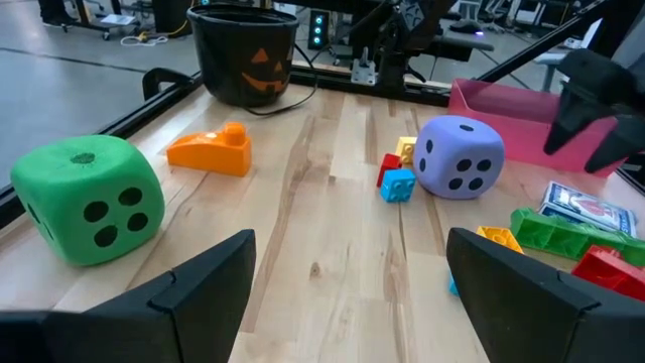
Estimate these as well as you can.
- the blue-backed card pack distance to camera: 38.0 cm
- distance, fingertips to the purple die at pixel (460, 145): 29.2 cm
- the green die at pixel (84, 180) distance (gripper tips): 21.6 cm
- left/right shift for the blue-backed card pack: 27.7 cm right
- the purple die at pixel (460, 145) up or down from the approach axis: down
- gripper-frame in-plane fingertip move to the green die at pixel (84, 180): 18.0 cm left, 2.0 cm down
